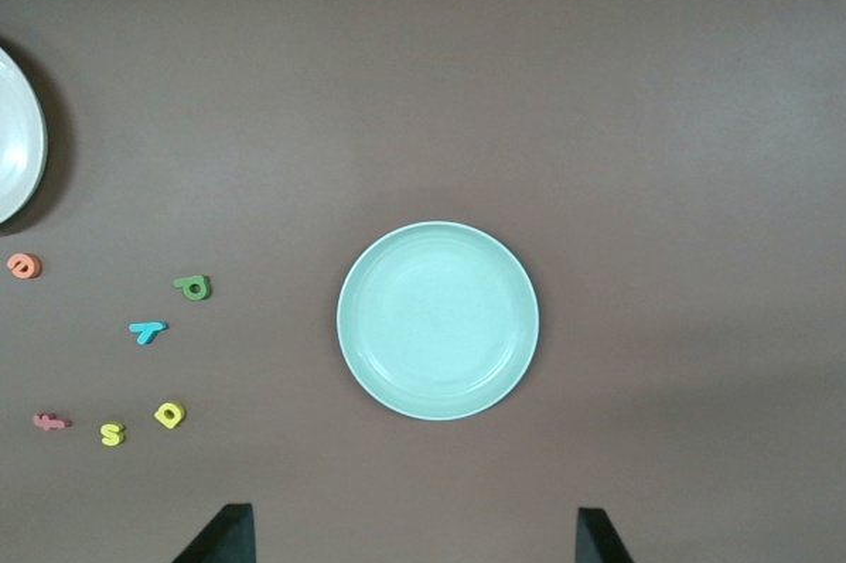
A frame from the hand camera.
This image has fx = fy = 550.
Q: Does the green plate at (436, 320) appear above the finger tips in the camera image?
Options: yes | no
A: yes
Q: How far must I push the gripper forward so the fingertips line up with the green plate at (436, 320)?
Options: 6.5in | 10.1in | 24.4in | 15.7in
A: 15.7in
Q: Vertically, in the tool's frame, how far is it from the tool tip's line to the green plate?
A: 0.5in up
